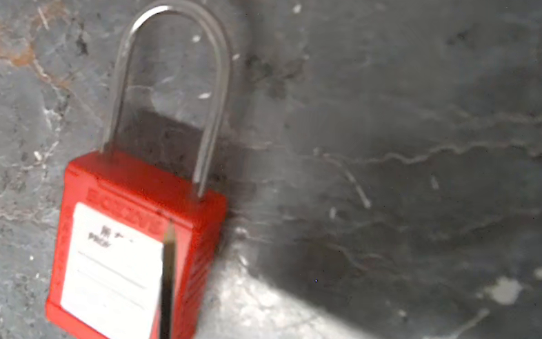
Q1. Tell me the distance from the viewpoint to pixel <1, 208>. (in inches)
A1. It's about 6 in away.

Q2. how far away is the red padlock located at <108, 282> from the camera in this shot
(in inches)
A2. Roughly 4 in.

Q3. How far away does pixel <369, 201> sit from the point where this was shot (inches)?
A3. Its depth is about 4 in.

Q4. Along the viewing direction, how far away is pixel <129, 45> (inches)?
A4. About 4 in from the camera.

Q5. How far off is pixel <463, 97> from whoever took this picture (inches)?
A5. Somewhere near 4 in.

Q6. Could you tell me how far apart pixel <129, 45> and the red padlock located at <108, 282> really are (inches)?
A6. Around 2 in.

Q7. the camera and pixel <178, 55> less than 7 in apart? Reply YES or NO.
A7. YES

